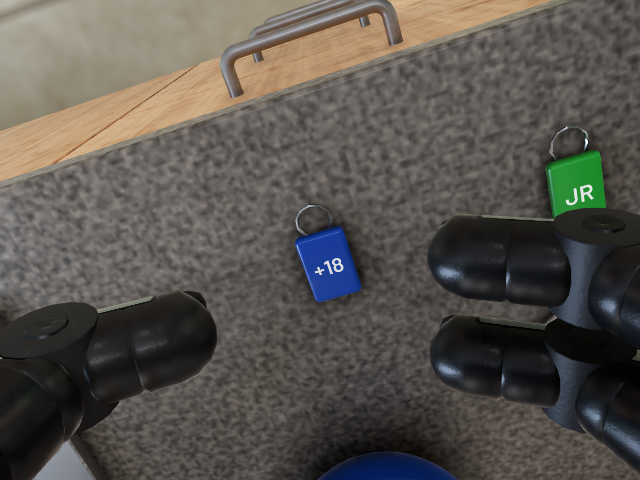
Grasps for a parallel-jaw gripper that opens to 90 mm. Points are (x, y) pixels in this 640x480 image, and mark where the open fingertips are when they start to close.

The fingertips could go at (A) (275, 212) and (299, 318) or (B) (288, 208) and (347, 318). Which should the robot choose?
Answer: B

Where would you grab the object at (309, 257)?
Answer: [[289, 273], [368, 250]]

